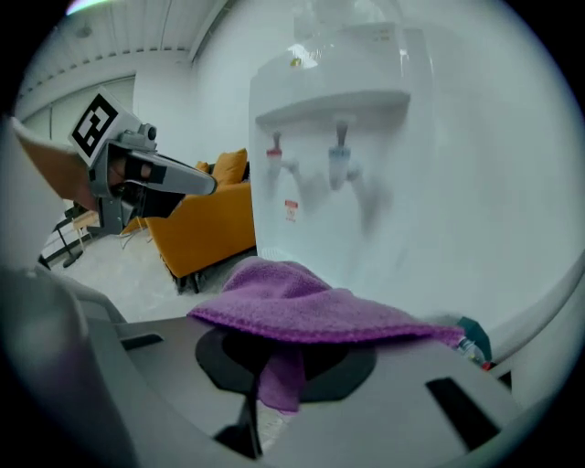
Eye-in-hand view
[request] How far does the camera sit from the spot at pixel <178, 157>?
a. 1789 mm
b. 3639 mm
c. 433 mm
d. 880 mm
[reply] a. 1789 mm
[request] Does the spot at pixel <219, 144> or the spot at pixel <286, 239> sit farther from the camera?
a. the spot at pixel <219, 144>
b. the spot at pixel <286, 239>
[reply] a. the spot at pixel <219, 144>
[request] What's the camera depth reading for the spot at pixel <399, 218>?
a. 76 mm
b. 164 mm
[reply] b. 164 mm
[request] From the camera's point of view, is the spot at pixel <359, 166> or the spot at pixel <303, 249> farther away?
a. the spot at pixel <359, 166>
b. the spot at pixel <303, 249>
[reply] b. the spot at pixel <303, 249>
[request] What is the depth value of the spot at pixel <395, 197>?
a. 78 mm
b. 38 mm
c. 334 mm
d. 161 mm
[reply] d. 161 mm
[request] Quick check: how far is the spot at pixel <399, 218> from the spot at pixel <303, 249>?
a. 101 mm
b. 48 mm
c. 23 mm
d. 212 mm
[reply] d. 212 mm
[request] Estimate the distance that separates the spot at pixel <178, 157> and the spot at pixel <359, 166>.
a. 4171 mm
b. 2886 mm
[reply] b. 2886 mm
